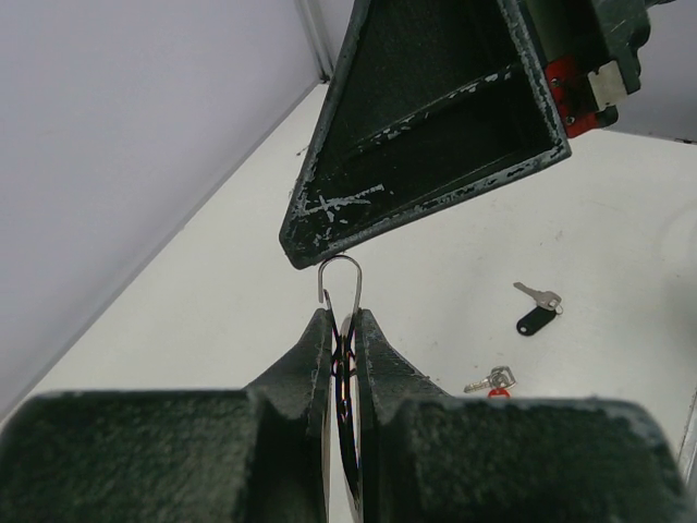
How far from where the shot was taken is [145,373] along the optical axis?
1.849ft

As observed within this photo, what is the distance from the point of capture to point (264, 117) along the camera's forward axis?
814 millimetres

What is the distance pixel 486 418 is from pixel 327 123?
102mm

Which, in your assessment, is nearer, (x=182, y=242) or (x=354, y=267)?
(x=354, y=267)

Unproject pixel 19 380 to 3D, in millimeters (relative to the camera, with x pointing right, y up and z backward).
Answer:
(-471, -164, -602)

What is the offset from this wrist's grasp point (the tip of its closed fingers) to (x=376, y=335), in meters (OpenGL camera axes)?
(0.007, -0.001, 0.032)

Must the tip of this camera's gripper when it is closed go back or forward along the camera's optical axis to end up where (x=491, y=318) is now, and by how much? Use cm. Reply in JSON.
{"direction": "forward", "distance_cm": 33.3}

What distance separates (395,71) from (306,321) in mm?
453

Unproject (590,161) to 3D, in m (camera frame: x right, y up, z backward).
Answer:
(0.328, 0.141, -0.574)

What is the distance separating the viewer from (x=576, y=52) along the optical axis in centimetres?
10.3

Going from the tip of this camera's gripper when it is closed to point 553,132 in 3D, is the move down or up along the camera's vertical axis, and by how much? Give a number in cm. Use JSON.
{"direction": "up", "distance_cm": 5.1}

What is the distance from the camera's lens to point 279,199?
68.9 centimetres

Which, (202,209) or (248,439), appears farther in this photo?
(202,209)

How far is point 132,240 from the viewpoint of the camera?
2.221ft

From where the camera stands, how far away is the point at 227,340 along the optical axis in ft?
1.83

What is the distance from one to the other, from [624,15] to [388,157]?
0.202 ft

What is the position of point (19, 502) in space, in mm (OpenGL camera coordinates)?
(-23, -16, -29)

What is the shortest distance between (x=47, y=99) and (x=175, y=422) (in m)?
0.65

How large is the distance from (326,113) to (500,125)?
0.05 metres

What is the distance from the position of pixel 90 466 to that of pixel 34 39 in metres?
0.65

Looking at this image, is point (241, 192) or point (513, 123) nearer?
point (513, 123)

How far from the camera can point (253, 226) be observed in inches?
26.35

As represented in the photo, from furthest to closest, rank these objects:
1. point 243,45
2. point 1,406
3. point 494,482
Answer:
point 243,45, point 1,406, point 494,482

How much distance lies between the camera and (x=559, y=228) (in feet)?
1.73

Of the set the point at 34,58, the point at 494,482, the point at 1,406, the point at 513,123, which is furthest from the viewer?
the point at 1,406

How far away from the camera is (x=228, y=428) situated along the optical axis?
0.107 feet

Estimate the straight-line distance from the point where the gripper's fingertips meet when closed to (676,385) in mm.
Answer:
408
